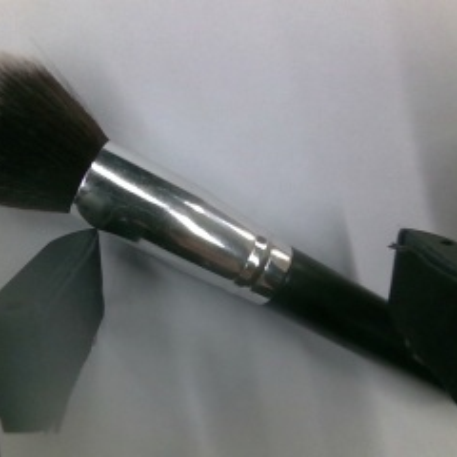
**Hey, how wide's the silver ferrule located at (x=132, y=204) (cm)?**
1.7 centimeters

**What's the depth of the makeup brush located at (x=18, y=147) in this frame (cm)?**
9.1 centimeters

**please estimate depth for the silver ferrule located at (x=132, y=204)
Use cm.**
9.5 centimeters

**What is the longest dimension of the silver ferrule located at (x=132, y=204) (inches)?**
2.1 inches

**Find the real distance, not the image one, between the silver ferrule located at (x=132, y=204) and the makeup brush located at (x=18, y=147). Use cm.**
2.8 centimeters

